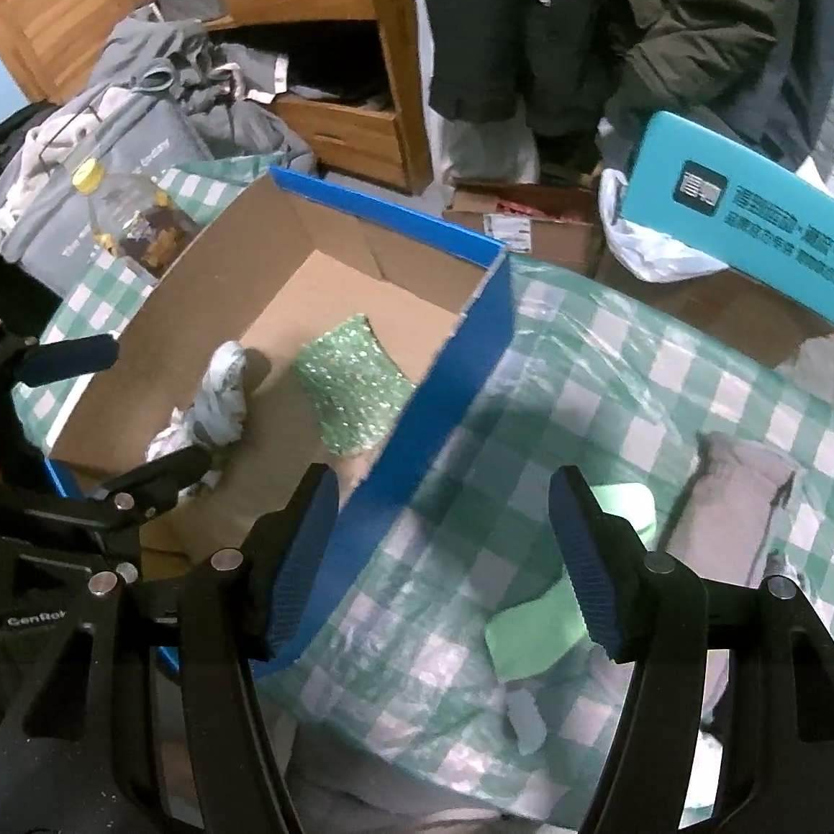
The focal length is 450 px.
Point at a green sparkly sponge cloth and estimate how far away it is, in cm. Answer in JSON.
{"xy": [355, 387], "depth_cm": 32.7}
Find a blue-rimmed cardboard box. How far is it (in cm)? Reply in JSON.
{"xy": [303, 254], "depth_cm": 40.3}
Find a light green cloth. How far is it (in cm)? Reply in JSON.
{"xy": [527, 637], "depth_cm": 25.5}
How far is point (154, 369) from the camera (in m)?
0.31
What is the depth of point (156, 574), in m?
0.23
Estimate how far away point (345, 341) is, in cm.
34.8
